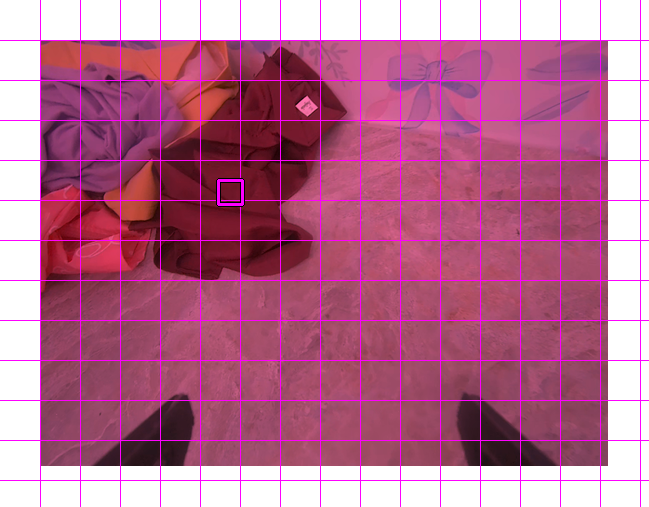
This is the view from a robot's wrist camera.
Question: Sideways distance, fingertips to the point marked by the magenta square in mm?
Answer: left by 120

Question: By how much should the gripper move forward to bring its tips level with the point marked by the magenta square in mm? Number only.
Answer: 298

